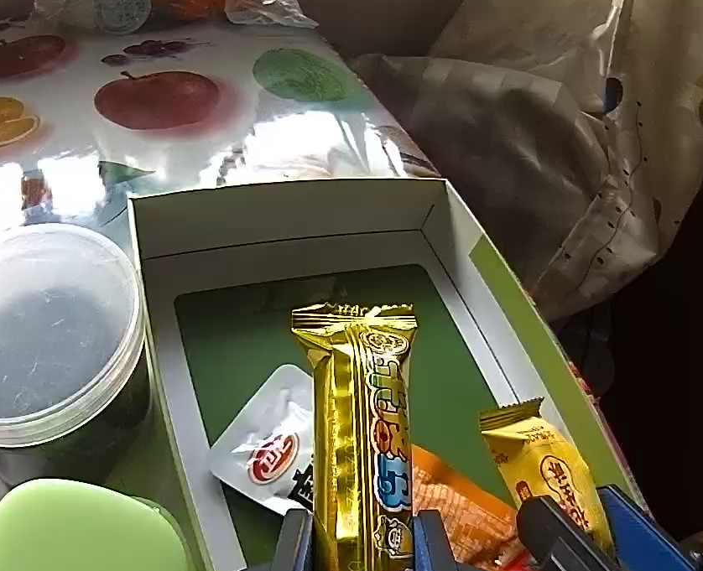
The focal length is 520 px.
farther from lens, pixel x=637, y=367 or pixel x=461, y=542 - pixel x=637, y=367
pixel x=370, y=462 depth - 0.11 m
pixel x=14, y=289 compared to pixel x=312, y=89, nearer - pixel x=14, y=289
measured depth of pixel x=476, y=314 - 0.24 m
